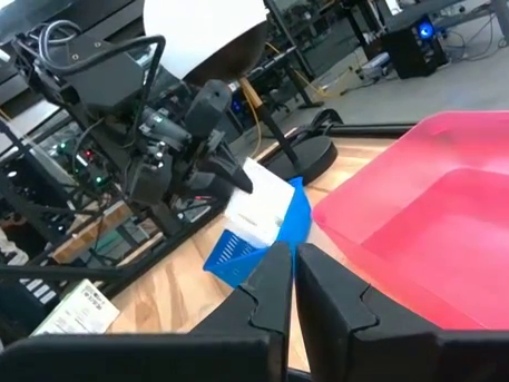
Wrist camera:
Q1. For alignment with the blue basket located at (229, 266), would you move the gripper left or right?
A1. Left

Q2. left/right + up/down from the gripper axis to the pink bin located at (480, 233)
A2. Right: 178 mm; down: 83 mm

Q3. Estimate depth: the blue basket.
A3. 427 mm

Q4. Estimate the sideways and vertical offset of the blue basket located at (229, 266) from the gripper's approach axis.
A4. Left: 51 mm; down: 169 mm

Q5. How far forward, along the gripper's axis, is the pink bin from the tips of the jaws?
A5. 188 mm

